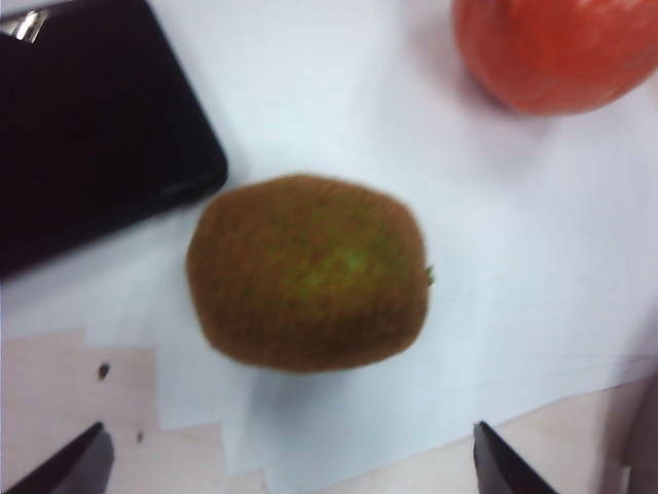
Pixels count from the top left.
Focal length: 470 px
<question>Which of the spot at pixel (251, 107) and the spot at pixel (121, 419) is at the front, depth-wise?</question>
<answer>the spot at pixel (121, 419)</answer>
<question>Can you see whether the spot at pixel (265, 359) or the spot at pixel (638, 154) is farther from the camera?</question>
<answer>the spot at pixel (638, 154)</answer>
<question>How far do you reckon the spot at pixel (596, 429) is from the spot at pixel (265, 359), in centimeters?</question>
<answer>13.8 centimeters</answer>
<question>Of the two, the spot at pixel (596, 429) and the spot at pixel (72, 424), which is closest to the camera?</question>
<answer>the spot at pixel (72, 424)</answer>
